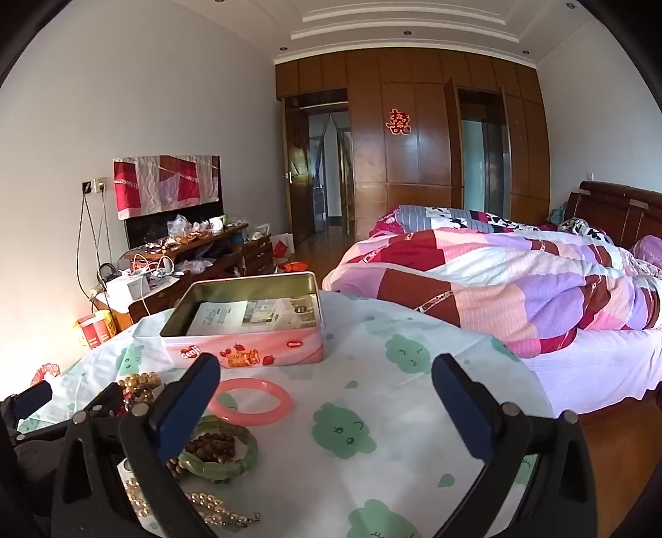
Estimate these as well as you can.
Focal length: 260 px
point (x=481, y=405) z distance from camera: 62 mm.
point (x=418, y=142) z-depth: 2493 mm.
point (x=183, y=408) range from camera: 70 mm.
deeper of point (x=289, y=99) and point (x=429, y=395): Point (x=289, y=99).
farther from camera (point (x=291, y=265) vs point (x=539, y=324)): Point (x=291, y=265).
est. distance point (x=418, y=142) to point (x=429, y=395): 3051 mm.
